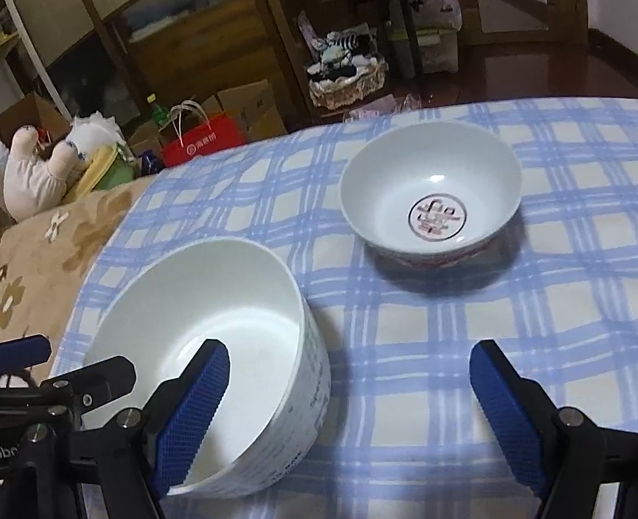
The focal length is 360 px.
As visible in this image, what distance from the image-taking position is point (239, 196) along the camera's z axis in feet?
1.101

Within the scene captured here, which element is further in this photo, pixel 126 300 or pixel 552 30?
pixel 552 30

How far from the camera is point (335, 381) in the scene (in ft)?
0.621

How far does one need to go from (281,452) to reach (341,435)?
45mm

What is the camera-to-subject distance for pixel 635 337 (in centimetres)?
12.9

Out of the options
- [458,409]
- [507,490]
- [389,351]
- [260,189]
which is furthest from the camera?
[260,189]

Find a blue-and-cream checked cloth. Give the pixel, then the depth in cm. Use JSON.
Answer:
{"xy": [611, 327], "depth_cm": 14.0}

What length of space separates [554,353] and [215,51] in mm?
1443

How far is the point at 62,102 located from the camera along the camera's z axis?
1.224 meters

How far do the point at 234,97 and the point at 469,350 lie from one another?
3.978ft

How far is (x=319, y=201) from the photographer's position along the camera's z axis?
282 mm

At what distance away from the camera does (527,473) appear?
62 millimetres

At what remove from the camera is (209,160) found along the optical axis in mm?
436

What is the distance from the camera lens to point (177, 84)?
1300mm

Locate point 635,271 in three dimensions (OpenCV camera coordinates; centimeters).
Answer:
(18.8, 1.0, 15.1)

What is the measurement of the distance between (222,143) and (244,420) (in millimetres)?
890

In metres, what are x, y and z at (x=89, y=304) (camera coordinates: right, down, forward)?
(-0.236, 0.047, 0.309)

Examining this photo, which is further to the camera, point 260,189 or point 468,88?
point 468,88
